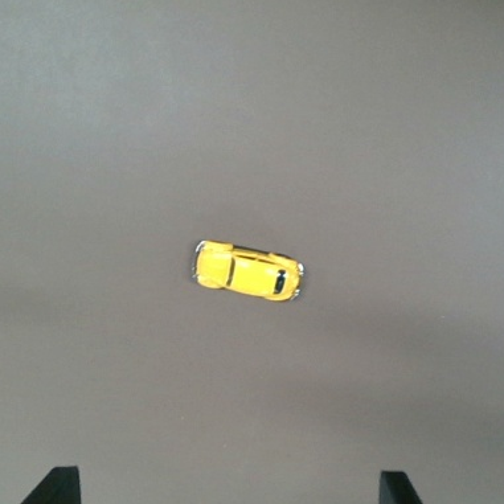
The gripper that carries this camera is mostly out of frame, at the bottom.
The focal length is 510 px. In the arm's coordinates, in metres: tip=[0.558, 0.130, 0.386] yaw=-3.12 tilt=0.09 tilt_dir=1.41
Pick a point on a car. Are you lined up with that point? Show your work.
Car: pixel (249, 273)
Where the gripper would land: (259, 283)
Gap right in the picture ≈ -0.010 m
Gap up in the picture ≈ 0.010 m
Picture right, in the arm's axes = (cos(yaw), sin(yaw)) = (cos(-3.12), sin(-3.12)) = (-1.000, -0.022)
Picture up, in the arm's axes = (-sin(yaw), cos(yaw)) = (0.022, -1.000)
Move = gap right × picture right + gap up × picture up = -0.010 × (-1.000, -0.022) + 0.010 × (0.022, -1.000) = (0.010, -0.010) m
Target = tip + move = (0.558, 0.130) + (0.010, -0.010) = (0.568, 0.120) m
Length of the move = √(0.010² + (-0.010)²) = 0.014 m
Lined up (within 0.02 m)? 0.014 < 0.02, so yes
